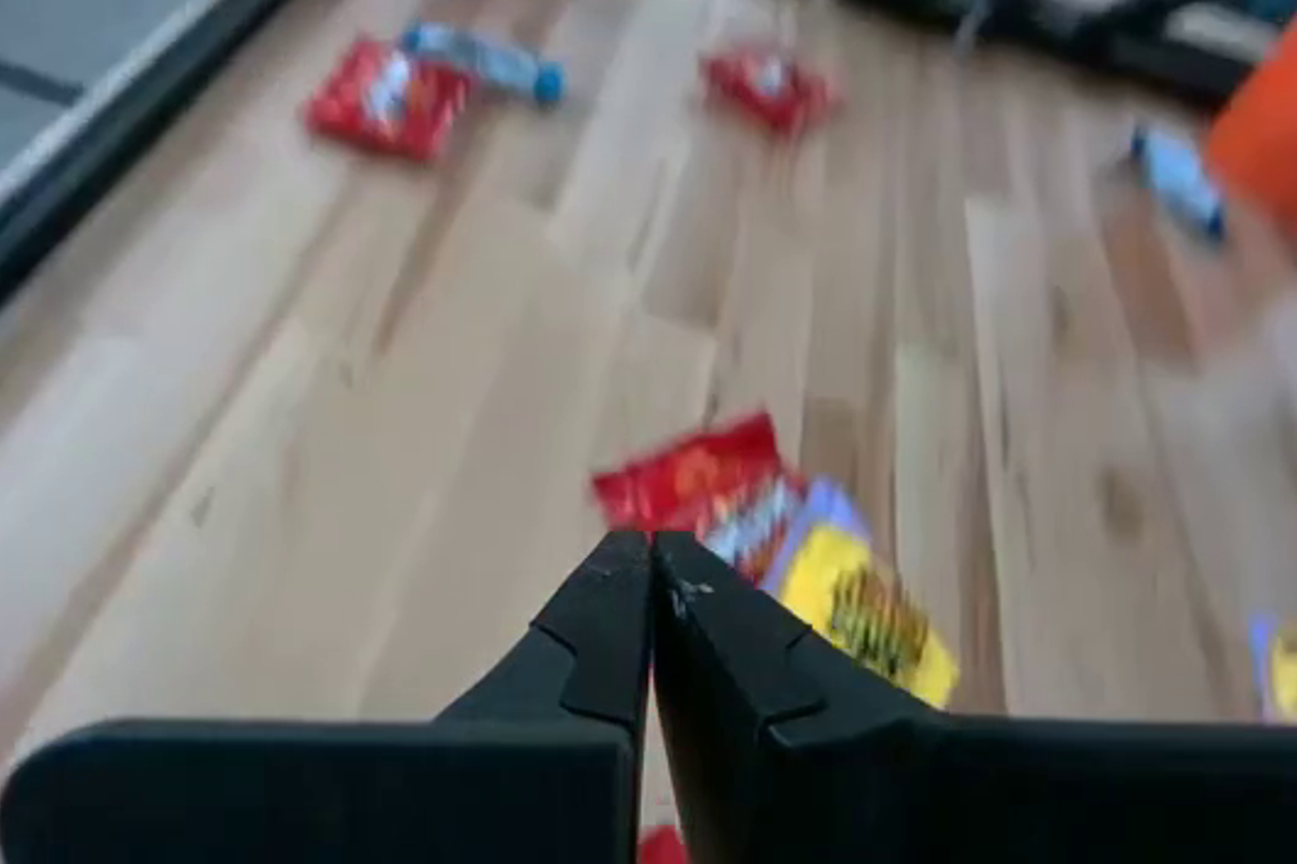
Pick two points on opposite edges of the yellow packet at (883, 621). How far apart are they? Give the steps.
Physical size ≈ 7.2 cm
Edge pixels: (796, 552), (955, 679)
Size in the image = √((955 − 796)² + (679 − 552)²) = 203 px
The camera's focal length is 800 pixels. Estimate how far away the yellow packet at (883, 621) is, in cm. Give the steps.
Depth = focal length × physical size / size in the image = 800 × 7.2 / 203 = 28.4 cm
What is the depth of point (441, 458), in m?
0.303
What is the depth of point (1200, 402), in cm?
40.7
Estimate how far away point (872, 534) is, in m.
0.323
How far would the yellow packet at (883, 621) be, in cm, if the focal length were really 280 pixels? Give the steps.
Depth = focal length × physical size / size in the image = 280 × 7.2 / 203 = 9.9 cm
